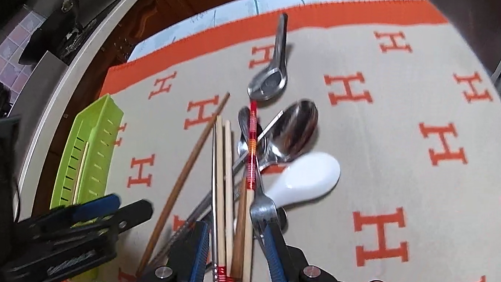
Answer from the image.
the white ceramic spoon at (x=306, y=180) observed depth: 17.5 centimeters
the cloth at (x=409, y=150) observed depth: 15.7 centimeters
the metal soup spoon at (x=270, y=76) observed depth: 24.0 centimeters
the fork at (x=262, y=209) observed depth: 17.5 centimeters
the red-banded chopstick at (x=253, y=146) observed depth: 20.2 centimeters
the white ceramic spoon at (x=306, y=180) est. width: 3.7 centimeters
